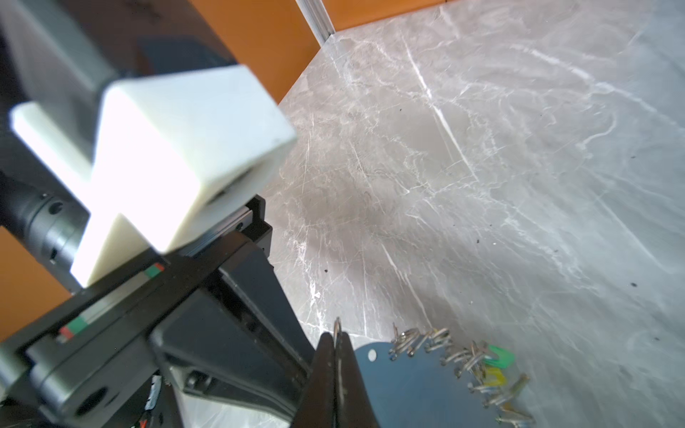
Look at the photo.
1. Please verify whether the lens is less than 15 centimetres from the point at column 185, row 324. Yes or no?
Yes.
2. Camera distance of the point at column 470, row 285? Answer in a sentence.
Measured from the camera, the point at column 470, row 285 is 20.3 centimetres away.
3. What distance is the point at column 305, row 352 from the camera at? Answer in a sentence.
In this image, the depth of the point at column 305, row 352 is roughly 9.9 centimetres.
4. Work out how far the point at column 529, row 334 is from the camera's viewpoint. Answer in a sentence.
Measured from the camera, the point at column 529, row 334 is 17.0 centimetres away.
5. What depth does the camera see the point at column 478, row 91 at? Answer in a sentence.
The point at column 478, row 91 is at a depth of 29.8 centimetres.
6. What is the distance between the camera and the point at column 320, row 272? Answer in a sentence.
The point at column 320, row 272 has a depth from the camera of 28.8 centimetres.
